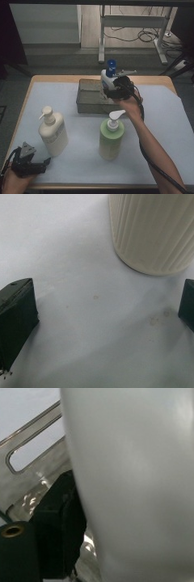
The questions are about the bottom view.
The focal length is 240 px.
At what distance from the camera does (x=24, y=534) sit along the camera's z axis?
6.9cm

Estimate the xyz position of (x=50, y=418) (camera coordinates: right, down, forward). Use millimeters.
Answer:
(-44, -64, 235)

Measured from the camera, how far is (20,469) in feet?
0.82

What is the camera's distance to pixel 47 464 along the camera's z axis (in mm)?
268

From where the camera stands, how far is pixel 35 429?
229mm

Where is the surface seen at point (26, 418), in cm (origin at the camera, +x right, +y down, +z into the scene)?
(-9.6, -9.2, 34.1)

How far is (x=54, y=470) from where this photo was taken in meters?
0.28

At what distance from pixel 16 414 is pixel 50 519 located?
311 millimetres

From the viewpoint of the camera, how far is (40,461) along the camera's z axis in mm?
260

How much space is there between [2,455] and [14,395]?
0.628 feet

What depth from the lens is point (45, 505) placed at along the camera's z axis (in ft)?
0.25

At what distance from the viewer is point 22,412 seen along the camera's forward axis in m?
0.35

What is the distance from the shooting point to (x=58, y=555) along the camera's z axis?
0.248 feet

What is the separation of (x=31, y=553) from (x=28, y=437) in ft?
0.59

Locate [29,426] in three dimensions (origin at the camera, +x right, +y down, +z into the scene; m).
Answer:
(-0.059, -0.053, 0.221)
